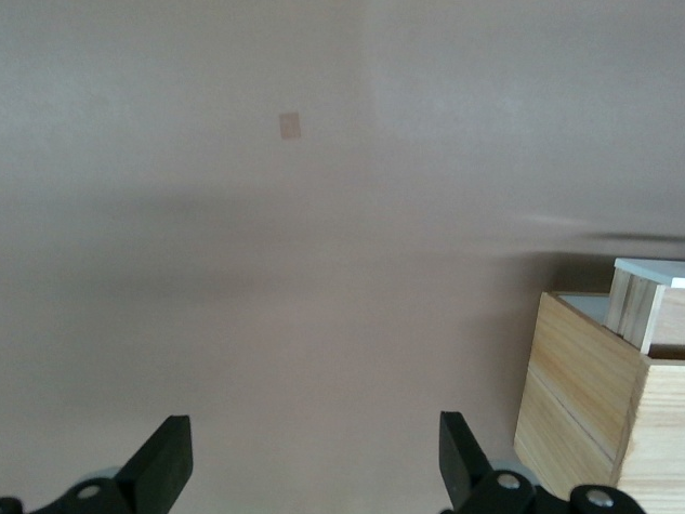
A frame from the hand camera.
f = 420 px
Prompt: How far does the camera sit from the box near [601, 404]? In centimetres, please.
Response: 43.0 cm

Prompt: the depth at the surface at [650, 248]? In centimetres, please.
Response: 55.6 cm

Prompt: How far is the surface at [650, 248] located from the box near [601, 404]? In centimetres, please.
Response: 25.3 cm

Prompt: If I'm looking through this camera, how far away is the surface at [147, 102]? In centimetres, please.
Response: 49.7 cm

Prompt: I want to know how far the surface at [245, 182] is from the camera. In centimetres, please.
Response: 52.4 cm

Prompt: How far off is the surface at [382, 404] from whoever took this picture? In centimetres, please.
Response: 61.0 cm

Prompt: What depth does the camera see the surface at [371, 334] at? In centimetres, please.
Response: 58.1 cm

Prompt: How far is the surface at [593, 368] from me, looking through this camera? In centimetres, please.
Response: 44.8 cm

